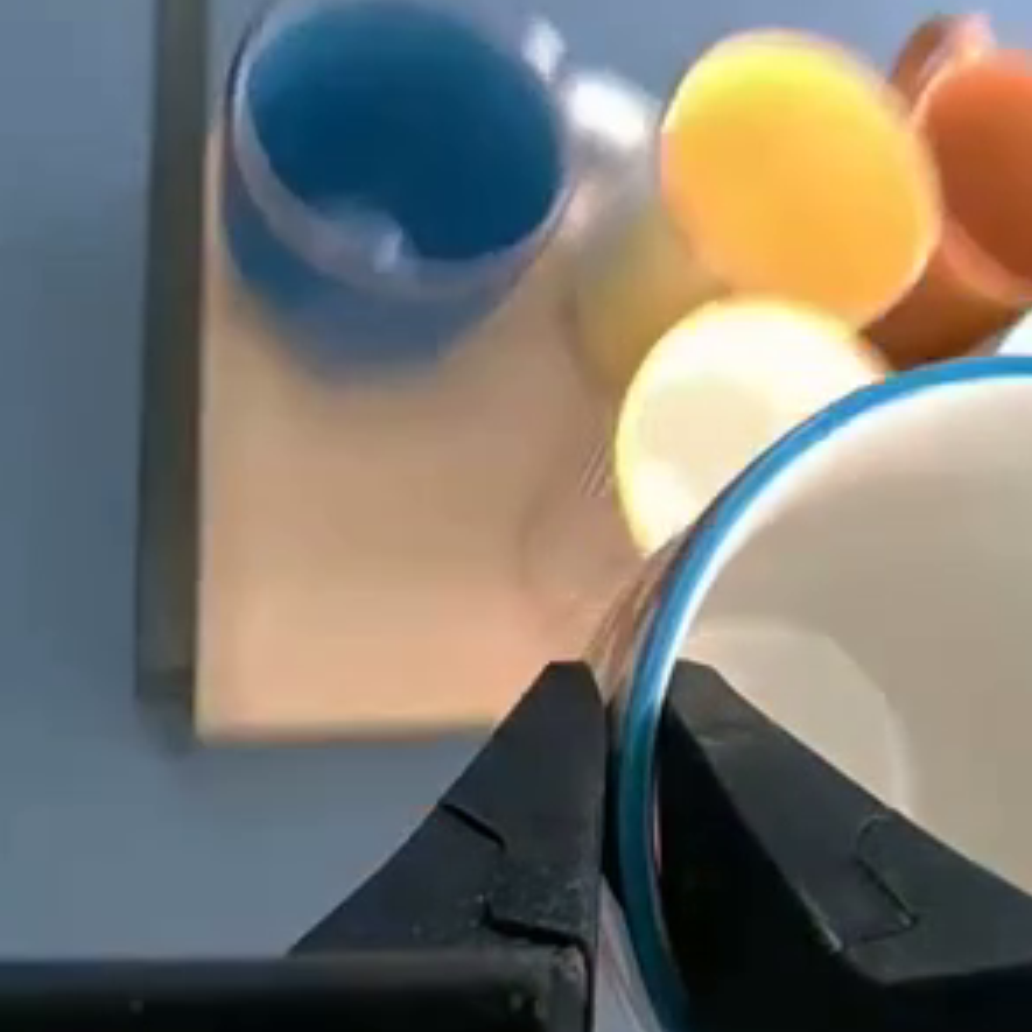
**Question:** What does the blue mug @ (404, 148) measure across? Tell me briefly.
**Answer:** My estimate is 3.6 in.

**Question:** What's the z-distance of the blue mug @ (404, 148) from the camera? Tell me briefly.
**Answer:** 12.8 in, roughly.

